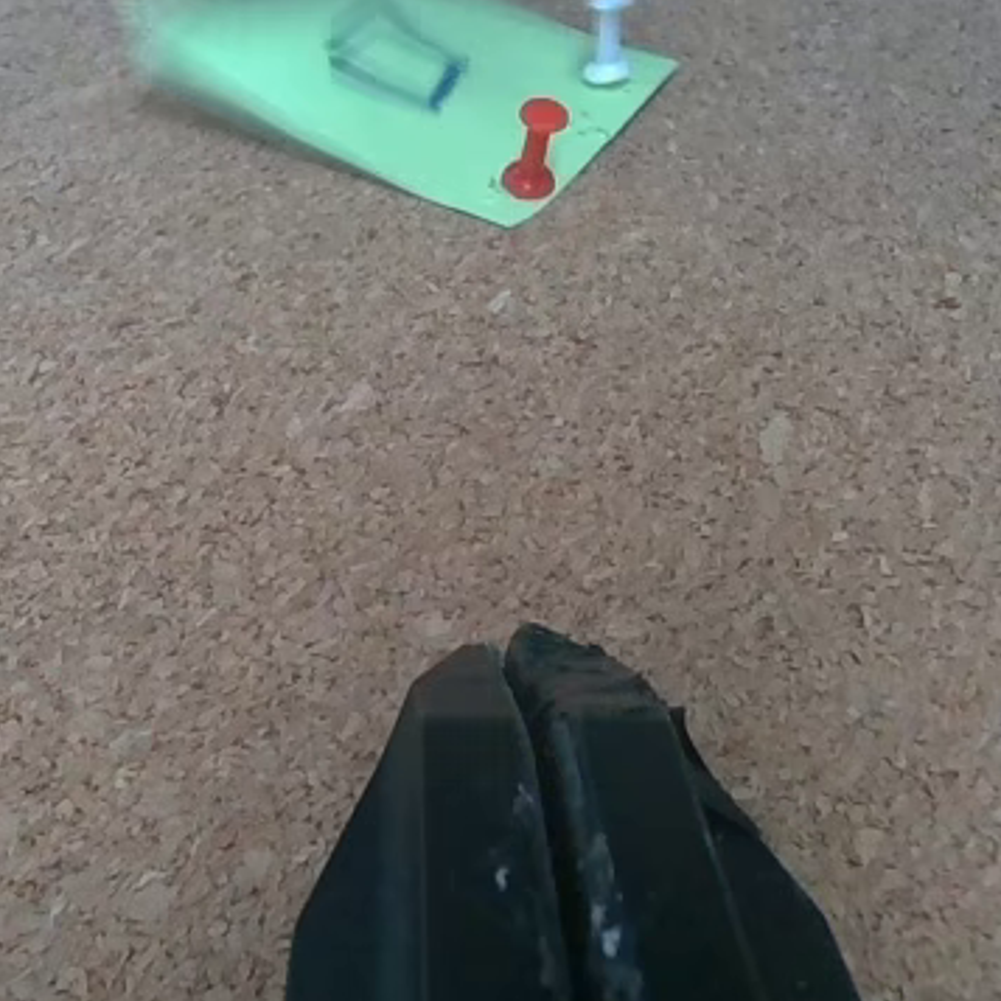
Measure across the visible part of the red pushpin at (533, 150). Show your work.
Actual span ≈ 1.5 cm
Endpoints: (523, 200), (546, 96)
Span in pixels = √((546 - 523)² + (200 - 96)²) = 107 px
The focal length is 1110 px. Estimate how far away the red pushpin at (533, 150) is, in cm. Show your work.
Depth = focal length × actual span / span in pixels = 1110 × 1.5 / 107 = 15.6 cm
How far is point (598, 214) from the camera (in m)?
0.16
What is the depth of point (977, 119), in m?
0.17
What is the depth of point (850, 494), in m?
0.12
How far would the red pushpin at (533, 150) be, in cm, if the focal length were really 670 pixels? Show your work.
Depth = focal length × actual span / span in pixels = 670 × 1.5 / 107 = 9.4 cm
